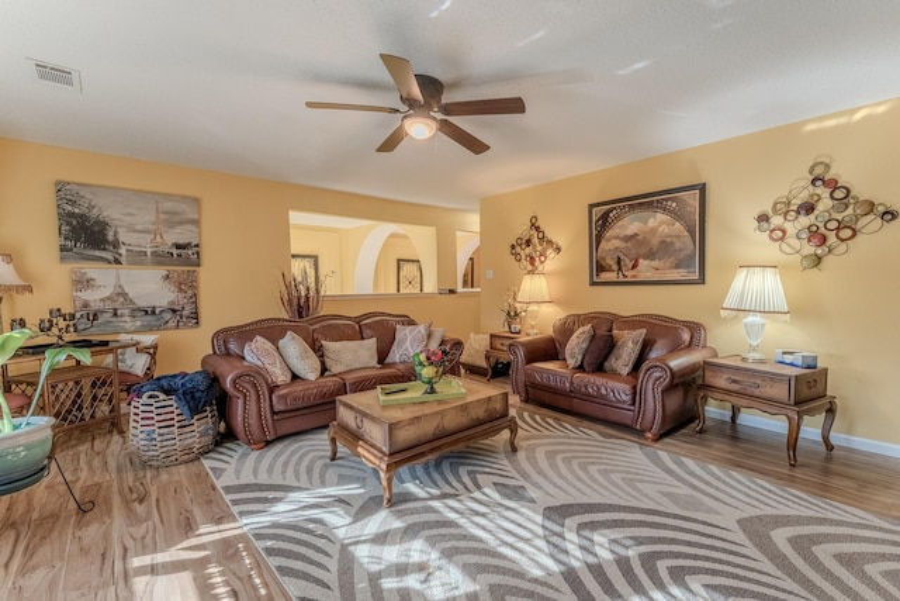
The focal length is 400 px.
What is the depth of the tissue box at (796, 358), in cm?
288.7
